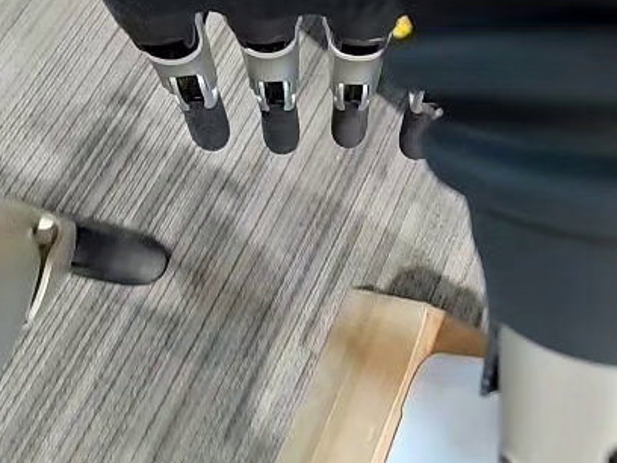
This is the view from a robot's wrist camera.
does point (238, 141) sit closer to the lens than point (492, 192) does
Write 1 for yes and 0 for no.

0

does point (204, 142) sit closer to the lens than point (285, 457) does
Write 1 for yes and 0 for no.

1

Let me know the depth of point (217, 333).

~60.1cm

From the camera's point of view, is point (247, 123) more than 100cm away? Write 1 for yes and 0 for no.

0

Measure point (492, 192) to point (217, 333), straight line.

~57.3cm

How far is point (204, 142) from point (285, 457)?

~52.0cm

how far between point (247, 123) and point (238, 141)

~2.9cm

